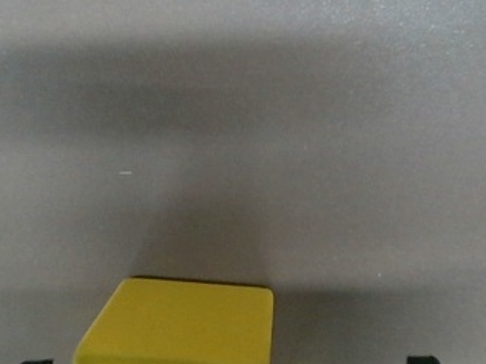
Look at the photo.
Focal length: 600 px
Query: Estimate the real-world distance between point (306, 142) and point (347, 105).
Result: 1.7 centimetres.
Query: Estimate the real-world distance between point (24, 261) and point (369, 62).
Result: 12.8 centimetres.
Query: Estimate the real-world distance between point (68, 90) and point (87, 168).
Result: 2.5 centimetres.
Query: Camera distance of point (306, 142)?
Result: 18.3 centimetres.
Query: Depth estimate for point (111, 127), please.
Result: 18.7 centimetres.
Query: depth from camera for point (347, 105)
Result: 17.9 centimetres.
